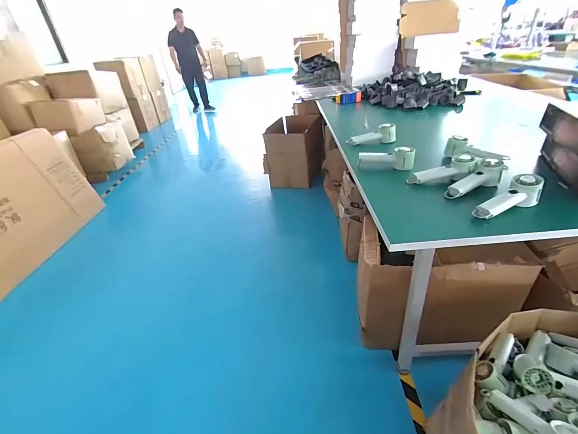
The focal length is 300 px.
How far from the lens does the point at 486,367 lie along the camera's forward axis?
0.75 metres

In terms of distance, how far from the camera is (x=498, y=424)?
0.63m

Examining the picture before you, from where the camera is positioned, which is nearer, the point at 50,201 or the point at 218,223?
the point at 50,201

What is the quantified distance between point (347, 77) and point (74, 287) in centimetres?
242.3

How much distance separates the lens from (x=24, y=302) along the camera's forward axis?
176.5cm

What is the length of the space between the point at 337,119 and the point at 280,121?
0.88 metres

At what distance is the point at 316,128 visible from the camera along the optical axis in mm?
2231

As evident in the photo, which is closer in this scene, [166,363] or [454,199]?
[454,199]

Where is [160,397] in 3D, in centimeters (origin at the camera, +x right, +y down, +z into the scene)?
(-96.5, 135.9, 226.1)

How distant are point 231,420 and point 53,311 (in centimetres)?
149.5

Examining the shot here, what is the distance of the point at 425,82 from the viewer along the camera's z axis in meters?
1.71

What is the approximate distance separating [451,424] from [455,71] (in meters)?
2.11

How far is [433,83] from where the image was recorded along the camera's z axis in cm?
171.0

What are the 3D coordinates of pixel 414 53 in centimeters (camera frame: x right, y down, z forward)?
(85.2, -110.4, 202.1)

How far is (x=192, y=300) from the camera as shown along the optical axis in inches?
103.86

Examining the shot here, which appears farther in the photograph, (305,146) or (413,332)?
(305,146)

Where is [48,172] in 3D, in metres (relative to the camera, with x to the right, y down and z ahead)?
(-1.567, -0.289, 2.008)

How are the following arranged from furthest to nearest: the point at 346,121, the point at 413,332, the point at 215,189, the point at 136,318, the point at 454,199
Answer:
the point at 215,189, the point at 136,318, the point at 346,121, the point at 413,332, the point at 454,199

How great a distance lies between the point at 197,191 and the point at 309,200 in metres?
1.11

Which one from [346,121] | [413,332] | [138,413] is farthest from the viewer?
[138,413]

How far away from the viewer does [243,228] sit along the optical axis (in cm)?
263.7

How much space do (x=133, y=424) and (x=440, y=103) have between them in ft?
9.42

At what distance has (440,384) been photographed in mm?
1006
